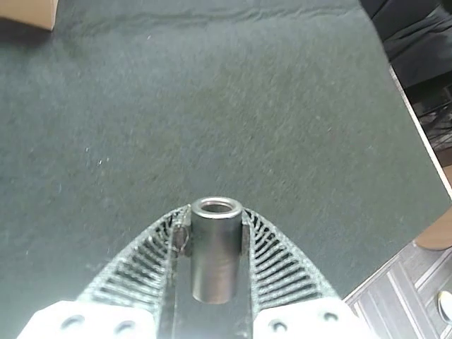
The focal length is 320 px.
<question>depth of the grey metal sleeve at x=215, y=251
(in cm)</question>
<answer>Roughly 12.3 cm from the viewpoint.</answer>
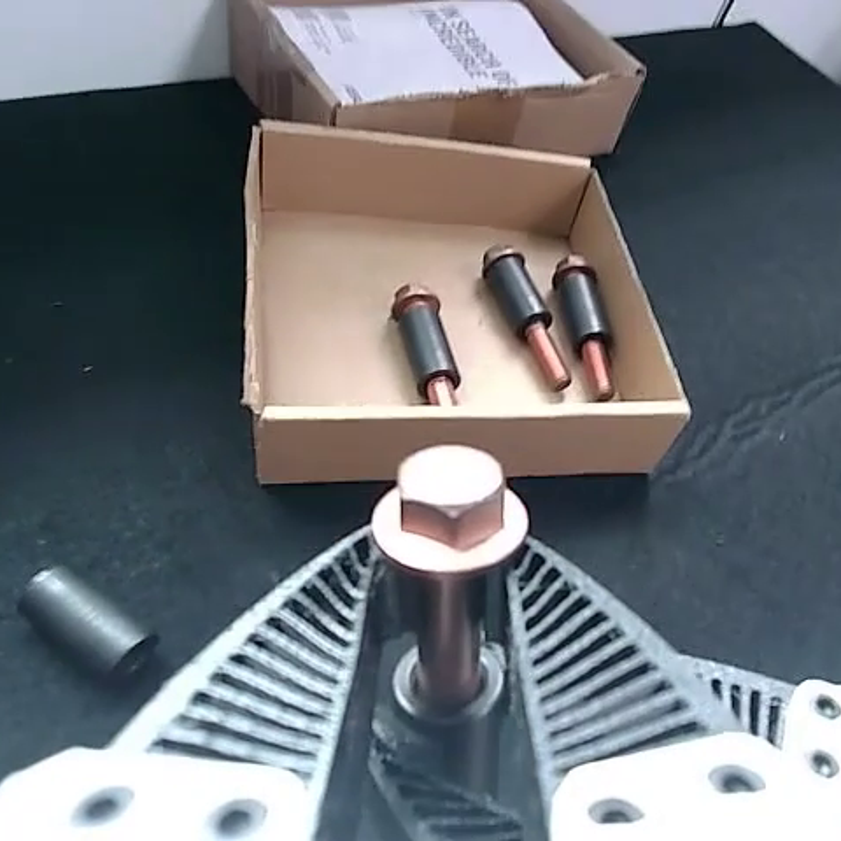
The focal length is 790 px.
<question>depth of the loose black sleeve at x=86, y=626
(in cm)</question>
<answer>Roughly 21.9 cm from the viewpoint.</answer>
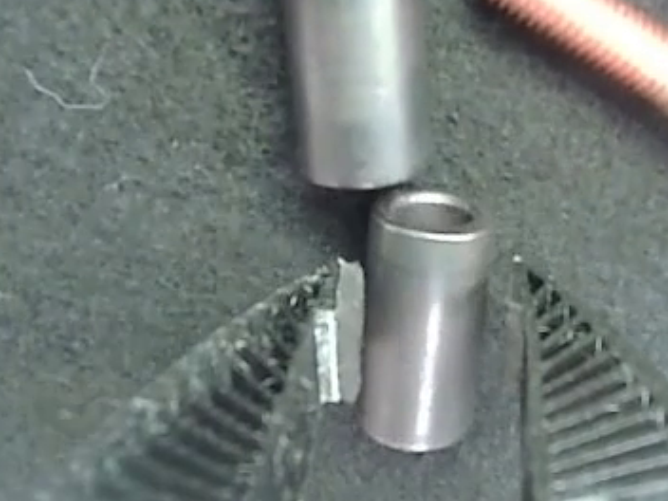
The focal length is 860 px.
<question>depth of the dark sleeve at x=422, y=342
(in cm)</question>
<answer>Roughly 11.8 cm from the viewpoint.</answer>
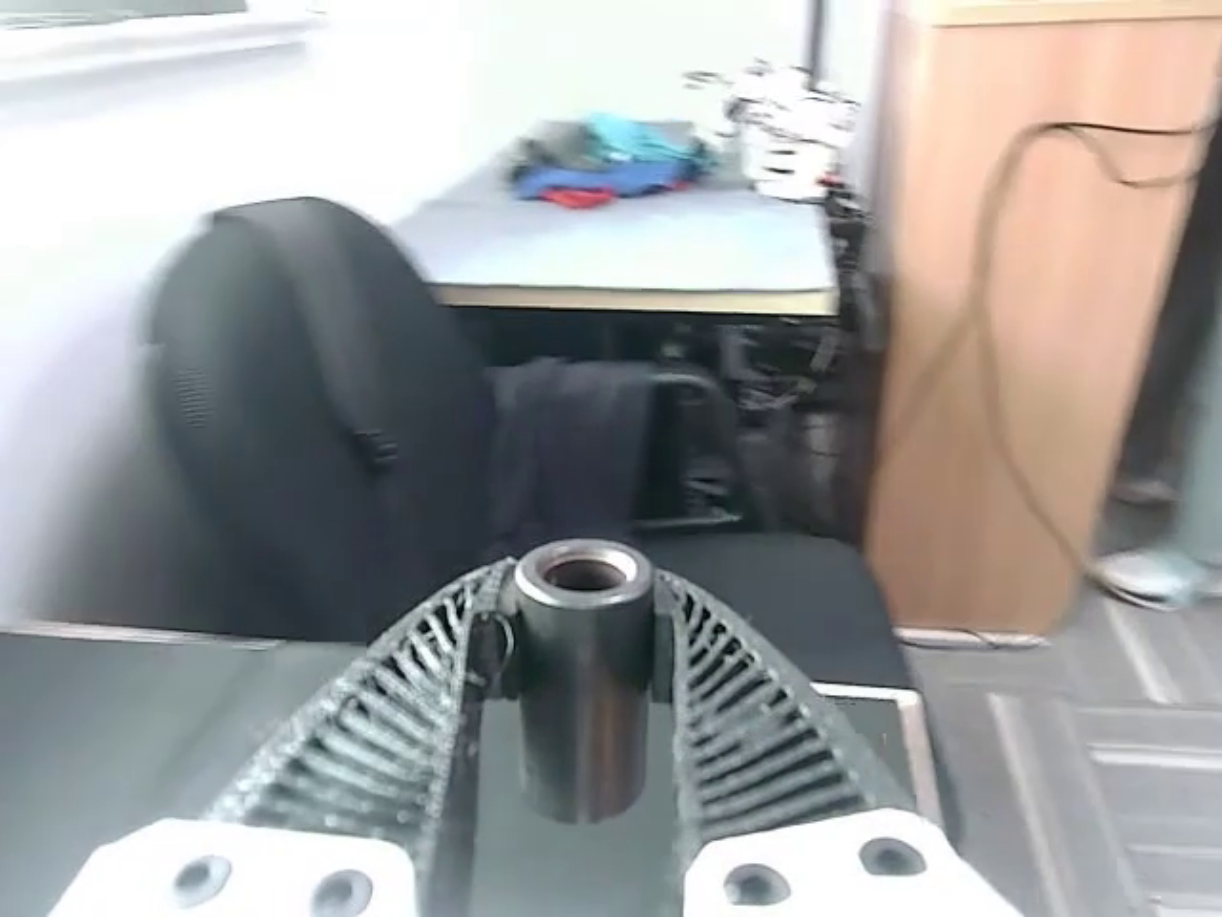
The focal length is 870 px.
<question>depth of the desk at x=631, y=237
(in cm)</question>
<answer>Roughly 84.8 cm from the viewpoint.</answer>
